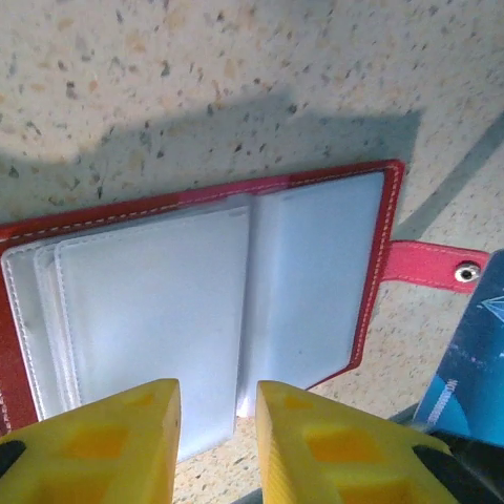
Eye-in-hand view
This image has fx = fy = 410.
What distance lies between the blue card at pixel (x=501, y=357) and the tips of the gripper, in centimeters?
9.5

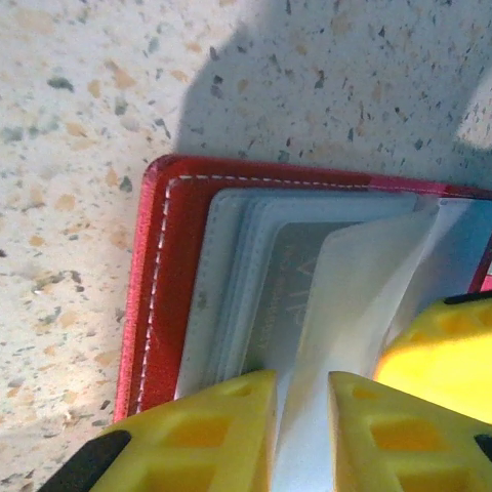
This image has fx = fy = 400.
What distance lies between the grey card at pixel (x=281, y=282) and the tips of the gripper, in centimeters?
2.9

